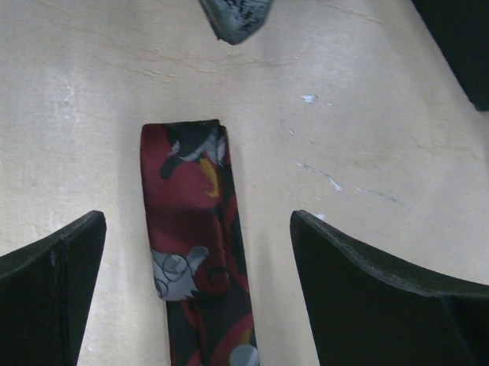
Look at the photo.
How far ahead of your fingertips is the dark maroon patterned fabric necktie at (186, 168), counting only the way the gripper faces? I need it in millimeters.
About 21 mm.
